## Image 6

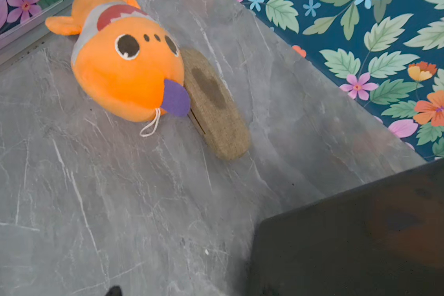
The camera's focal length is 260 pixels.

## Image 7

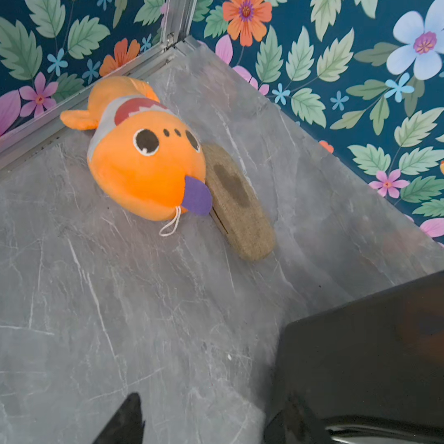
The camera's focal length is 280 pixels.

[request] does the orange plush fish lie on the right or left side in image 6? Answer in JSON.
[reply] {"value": "left"}
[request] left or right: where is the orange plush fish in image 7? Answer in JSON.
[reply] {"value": "left"}
